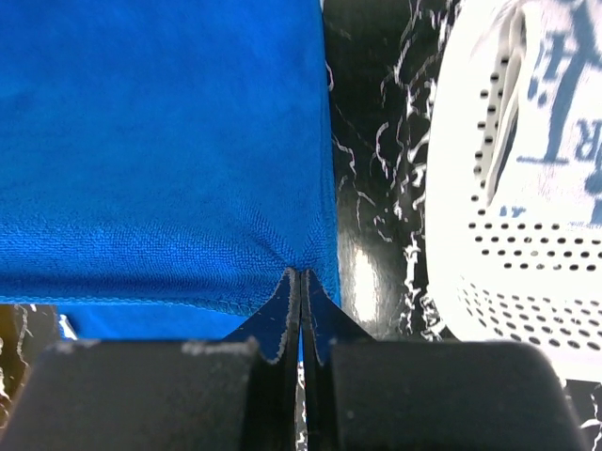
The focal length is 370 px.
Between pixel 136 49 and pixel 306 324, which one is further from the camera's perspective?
pixel 136 49

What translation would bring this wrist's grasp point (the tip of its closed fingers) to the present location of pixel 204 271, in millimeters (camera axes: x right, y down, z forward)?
(-40, -2, 3)

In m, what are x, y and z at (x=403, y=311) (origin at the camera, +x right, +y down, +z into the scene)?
(0.085, 0.070, 0.315)

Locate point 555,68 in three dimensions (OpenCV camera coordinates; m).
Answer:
(0.141, -0.091, 0.205)

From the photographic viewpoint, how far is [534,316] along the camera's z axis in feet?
0.85

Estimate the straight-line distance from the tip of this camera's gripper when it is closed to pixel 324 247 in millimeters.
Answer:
16

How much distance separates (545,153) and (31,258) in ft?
0.90

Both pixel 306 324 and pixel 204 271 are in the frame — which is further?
pixel 204 271

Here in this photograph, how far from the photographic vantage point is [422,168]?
0.28 metres

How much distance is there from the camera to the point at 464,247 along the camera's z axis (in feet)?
0.94

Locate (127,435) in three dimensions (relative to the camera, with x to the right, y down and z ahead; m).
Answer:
(-0.014, 0.016, 0.029)

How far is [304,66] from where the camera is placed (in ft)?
0.85

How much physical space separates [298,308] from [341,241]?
208 millimetres

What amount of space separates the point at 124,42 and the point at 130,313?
0.768ft

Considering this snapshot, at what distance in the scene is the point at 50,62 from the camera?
0.903 feet

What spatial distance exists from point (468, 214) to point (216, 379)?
28.1 centimetres

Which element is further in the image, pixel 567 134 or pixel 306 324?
pixel 567 134

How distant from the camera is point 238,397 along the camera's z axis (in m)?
0.03

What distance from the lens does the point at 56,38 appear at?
27.8 cm

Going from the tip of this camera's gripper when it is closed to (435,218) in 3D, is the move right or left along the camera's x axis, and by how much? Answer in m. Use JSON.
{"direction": "right", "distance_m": 0.077}

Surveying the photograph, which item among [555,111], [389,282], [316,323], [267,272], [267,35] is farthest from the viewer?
[389,282]

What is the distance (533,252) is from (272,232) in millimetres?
233

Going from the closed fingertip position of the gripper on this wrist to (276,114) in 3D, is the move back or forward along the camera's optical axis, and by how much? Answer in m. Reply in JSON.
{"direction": "forward", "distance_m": 0.100}

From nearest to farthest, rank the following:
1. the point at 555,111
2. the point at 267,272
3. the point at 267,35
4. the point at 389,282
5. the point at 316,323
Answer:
the point at 316,323
the point at 267,272
the point at 555,111
the point at 267,35
the point at 389,282

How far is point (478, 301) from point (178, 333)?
0.860 feet

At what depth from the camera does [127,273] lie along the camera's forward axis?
155 mm

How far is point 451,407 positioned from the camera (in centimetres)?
3.0
